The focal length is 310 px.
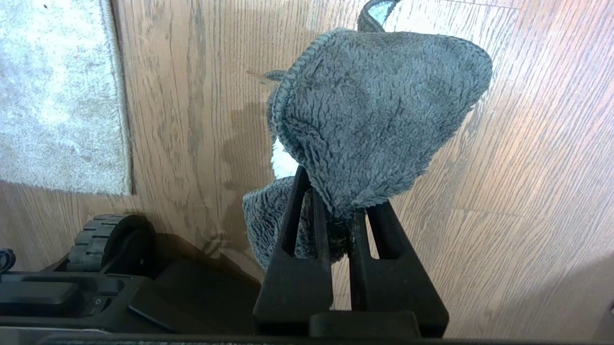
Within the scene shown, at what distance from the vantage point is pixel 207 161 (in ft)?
1.59

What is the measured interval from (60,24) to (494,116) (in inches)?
23.78

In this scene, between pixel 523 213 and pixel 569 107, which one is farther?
pixel 523 213

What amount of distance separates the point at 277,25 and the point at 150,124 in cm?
23.9

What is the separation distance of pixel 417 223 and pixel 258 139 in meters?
0.30

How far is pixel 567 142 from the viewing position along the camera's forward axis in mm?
453

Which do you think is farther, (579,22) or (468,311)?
(468,311)

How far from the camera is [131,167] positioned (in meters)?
0.49

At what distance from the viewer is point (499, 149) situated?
0.46m

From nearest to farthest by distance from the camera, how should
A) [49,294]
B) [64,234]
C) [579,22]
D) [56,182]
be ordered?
[49,294] < [579,22] < [56,182] < [64,234]

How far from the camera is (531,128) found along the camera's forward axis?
0.45 metres

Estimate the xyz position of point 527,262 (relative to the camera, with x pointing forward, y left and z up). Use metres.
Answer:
(0.535, -0.393, -0.165)

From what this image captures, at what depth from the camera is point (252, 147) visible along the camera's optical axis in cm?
47.2

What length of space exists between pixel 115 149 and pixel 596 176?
2.428 ft

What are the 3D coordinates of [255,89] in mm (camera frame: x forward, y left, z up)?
(437, 71, 114)

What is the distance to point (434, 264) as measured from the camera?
0.55 m

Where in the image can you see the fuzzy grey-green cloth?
(373, 115)

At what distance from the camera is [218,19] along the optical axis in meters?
0.40
